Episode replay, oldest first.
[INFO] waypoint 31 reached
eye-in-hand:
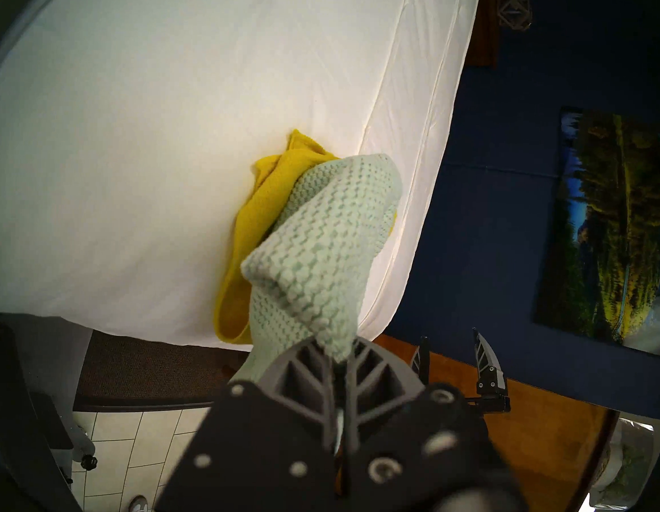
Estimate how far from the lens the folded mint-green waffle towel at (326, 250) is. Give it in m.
0.116 meters
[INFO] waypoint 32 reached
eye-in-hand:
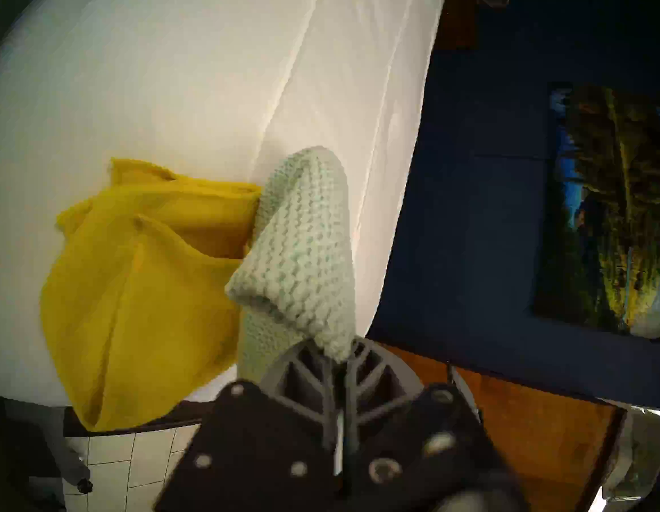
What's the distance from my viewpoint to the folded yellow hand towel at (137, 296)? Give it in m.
0.137 meters
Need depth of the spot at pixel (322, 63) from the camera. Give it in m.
0.282 meters
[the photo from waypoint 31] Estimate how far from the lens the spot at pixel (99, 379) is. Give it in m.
0.802 meters
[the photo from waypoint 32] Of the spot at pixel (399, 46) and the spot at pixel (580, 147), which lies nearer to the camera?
the spot at pixel (399, 46)
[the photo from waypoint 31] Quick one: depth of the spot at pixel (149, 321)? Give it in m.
0.143 meters
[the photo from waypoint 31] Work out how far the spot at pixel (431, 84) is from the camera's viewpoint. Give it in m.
0.494 meters
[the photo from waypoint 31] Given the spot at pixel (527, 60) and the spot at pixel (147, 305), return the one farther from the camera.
the spot at pixel (527, 60)
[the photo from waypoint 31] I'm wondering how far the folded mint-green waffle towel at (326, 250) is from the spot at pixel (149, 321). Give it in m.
0.109 meters
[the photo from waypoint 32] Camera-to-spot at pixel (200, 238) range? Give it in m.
0.160 meters
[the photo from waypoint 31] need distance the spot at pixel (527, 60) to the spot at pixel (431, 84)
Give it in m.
1.614 meters
